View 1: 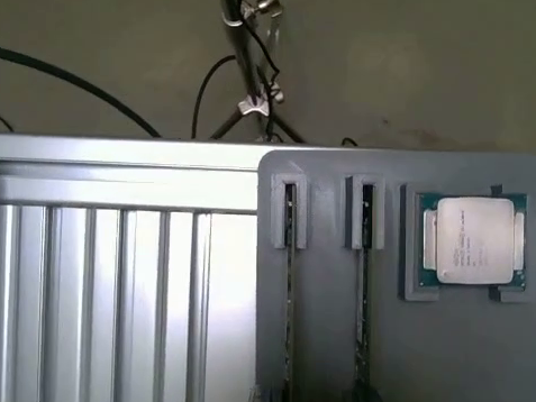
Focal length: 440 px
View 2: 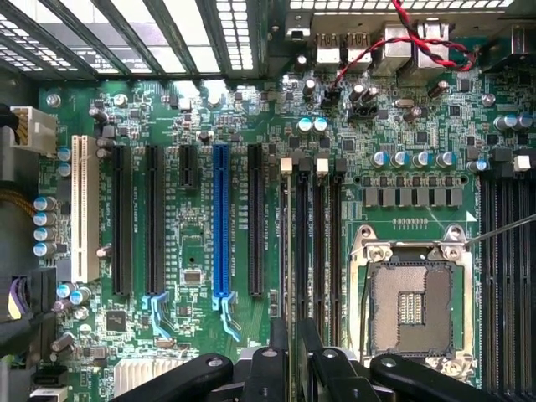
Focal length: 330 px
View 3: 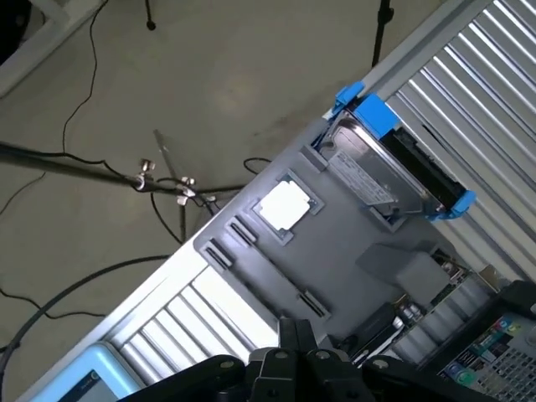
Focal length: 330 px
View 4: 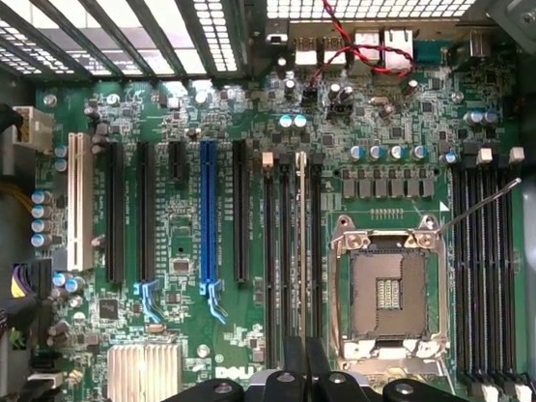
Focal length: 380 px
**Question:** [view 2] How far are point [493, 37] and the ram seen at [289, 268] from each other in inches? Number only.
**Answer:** 7.1

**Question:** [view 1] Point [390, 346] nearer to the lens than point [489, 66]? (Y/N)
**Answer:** Y

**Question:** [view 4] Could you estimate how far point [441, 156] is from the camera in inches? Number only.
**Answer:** 9.8

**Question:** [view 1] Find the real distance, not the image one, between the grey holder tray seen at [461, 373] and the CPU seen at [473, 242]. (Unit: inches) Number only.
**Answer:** 2.7

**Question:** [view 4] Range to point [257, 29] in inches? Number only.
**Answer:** 9.0

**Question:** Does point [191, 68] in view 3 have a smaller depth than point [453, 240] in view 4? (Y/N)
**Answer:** N

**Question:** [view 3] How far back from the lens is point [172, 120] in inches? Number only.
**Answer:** 48.9

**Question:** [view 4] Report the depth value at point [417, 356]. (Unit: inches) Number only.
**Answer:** 9.4

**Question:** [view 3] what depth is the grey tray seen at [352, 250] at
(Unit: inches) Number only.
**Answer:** 14.3

